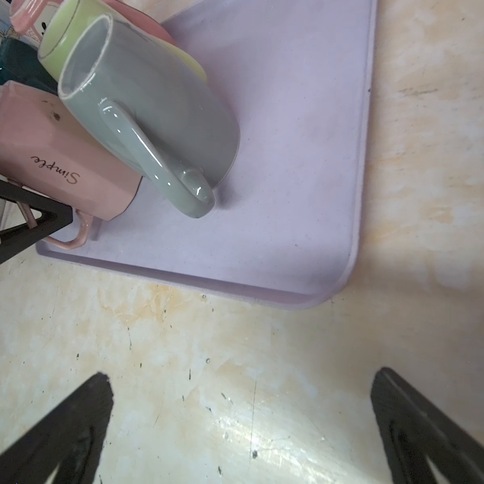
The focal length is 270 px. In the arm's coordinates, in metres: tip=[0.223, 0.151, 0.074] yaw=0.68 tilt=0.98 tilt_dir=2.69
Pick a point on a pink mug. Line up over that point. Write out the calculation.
Pink mug: pixel (53, 167)
Going straight down, the gripper lands at: (309, 376)
Offset right in the picture ≈ -0.173 m
Offset up in the picture ≈ 0.139 m
Picture right, in the arm's axes = (cos(yaw), sin(yaw)) = (cos(0.68), sin(0.68)) = (0.778, 0.629)
Picture up, in the arm's axes = (-sin(yaw), cos(yaw)) = (-0.629, 0.778)
Move = offset right × picture right + offset up × picture up = -0.173 × (0.778, 0.629) + 0.139 × (-0.629, 0.778) = (-0.222, -0.001) m
Goal = tip + move = (0.223, 0.151) + (-0.222, -0.001) = (0.001, 0.150) m
Length of the move = √((-0.222)² + (-0.001)²) = 0.222 m
Lined up already (within 0.02 m)? 0.222 ≥ 0.02, so no
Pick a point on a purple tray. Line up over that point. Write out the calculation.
Purple tray: pixel (283, 167)
Going straight down, the gripper lands at: (309, 376)
Offset right in the picture ≈ -0.004 m
Offset up in the picture ≈ 0.121 m
Picture right, in the arm's axes = (cos(yaw), sin(yaw)) = (cos(0.68), sin(0.68)) = (0.778, 0.629)
Picture up, in the arm's axes = (-sin(yaw), cos(yaw)) = (-0.629, 0.778)
Move = offset right × picture right + offset up × picture up = -0.004 × (0.778, 0.629) + 0.121 × (-0.629, 0.778) = (-0.079, 0.092) m
Goal = tip + move = (0.223, 0.151) + (-0.079, 0.092) = (0.144, 0.243) m
Length of the move = √((-0.079)² + 0.092²) = 0.121 m
Lined up already (within 0.02 m)? 0.121 ≥ 0.02, so no
